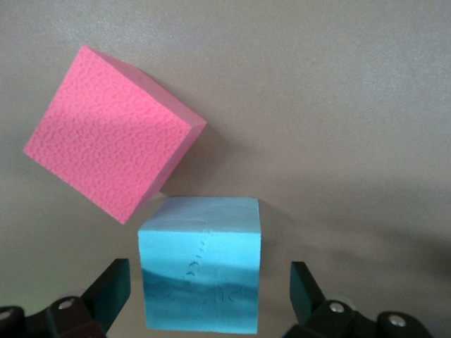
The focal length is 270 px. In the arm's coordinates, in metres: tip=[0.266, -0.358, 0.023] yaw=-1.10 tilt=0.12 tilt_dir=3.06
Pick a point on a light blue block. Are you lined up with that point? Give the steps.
Light blue block: pixel (200, 262)
Going straight down, the gripper lands at: (210, 275)
Offset right in the picture: about 0.000 m
Offset up in the picture: about 0.024 m
Picture right, in the arm's axes = (cos(yaw), sin(yaw)) = (cos(-1.10), sin(-1.10)) = (0.454, -0.891)
Picture up, in the arm's axes = (-sin(yaw), cos(yaw)) = (0.891, 0.454)
Move = offset right * picture right + offset up * picture up = 0.000 * (0.454, -0.891) + 0.024 * (0.891, 0.454) = (0.021, 0.011) m
Goal = tip + move = (0.266, -0.358) + (0.021, 0.011) = (0.287, -0.347) m
Length of the move = sqrt(0.021^2 + 0.011^2) = 0.024 m
Lined up (within 0.02 m)? 0.024 >= 0.02, so no
